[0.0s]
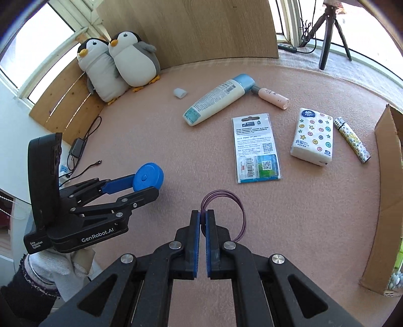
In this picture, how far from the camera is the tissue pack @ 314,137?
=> 6.0 in
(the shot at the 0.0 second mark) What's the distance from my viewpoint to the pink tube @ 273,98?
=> 8.3 in
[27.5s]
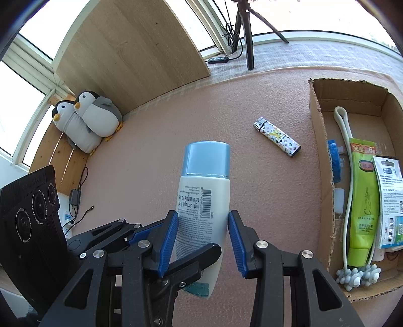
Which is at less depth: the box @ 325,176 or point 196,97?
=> The box @ 325,176
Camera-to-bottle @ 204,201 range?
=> 4.5 in
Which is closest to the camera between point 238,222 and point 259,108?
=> Point 238,222
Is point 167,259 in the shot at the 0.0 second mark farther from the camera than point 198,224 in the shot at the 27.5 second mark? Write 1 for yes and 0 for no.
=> 0
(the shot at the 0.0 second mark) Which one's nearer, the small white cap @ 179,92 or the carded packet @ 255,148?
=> The carded packet
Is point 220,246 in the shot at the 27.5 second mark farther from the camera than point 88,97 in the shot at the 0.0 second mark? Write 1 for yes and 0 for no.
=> 0
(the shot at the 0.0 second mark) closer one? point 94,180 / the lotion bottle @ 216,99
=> Point 94,180
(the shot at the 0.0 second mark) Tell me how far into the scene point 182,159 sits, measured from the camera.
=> 9.6 in
